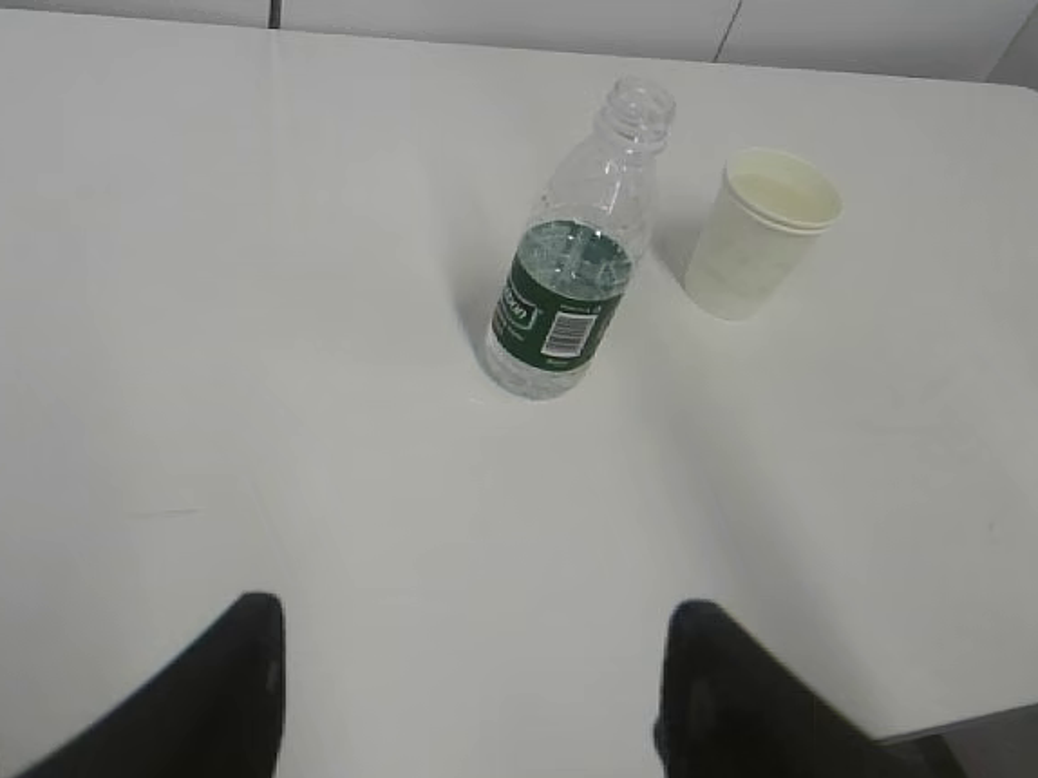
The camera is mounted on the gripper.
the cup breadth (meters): 0.06
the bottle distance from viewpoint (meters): 0.43
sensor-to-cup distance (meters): 0.51
